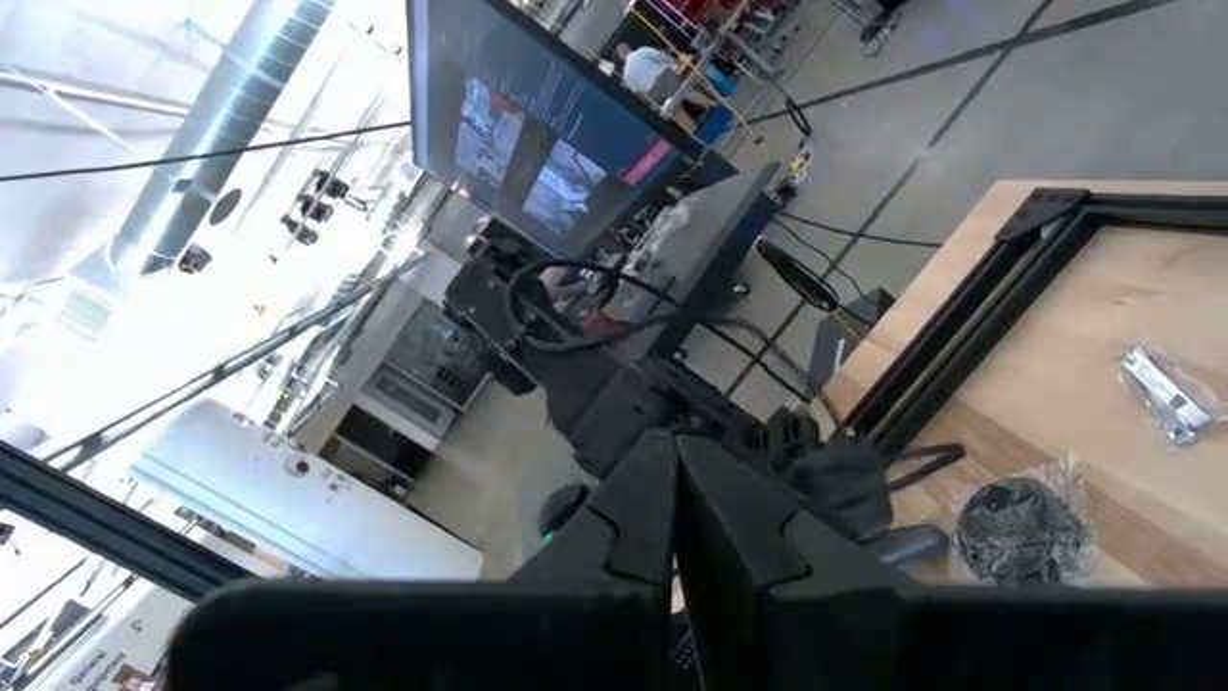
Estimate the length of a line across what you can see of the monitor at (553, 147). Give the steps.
Physical size ≈ 41.3 cm
Opposite edges: (413, 48), (638, 208)
Size in pixels = √((638 − 413)² + (208 − 48)²) = 276 px
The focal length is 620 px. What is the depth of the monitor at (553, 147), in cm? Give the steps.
Distance = focal length × physical size ÷ size in pixels = 620 × 41.3 ÷ 276 = 92.8 cm
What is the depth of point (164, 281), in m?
3.43
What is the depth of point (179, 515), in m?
3.58
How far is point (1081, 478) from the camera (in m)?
0.41
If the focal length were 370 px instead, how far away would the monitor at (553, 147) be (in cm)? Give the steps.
Distance = focal length × physical size ÷ size in pixels = 370 × 41.3 ÷ 276 = 55.4 cm
